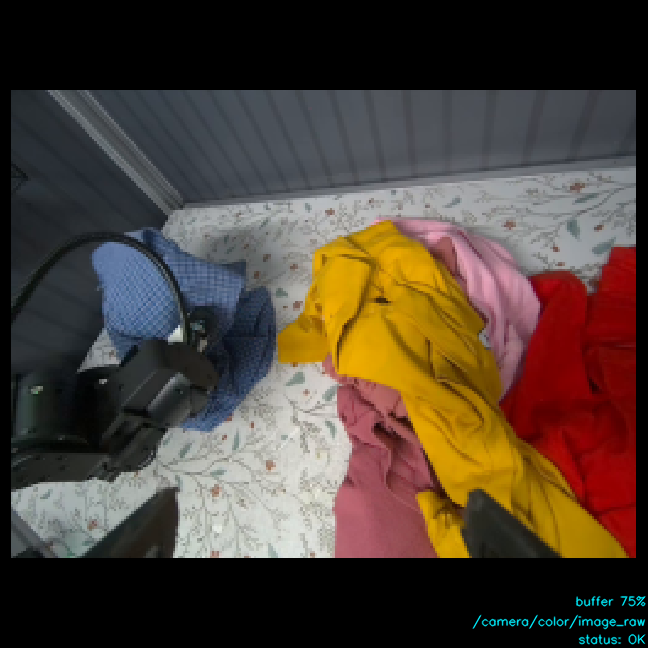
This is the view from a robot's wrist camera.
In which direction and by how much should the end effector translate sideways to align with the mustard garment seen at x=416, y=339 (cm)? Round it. Right 9 centimeters
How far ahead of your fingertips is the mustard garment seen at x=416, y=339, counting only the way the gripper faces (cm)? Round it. About 19 centimeters
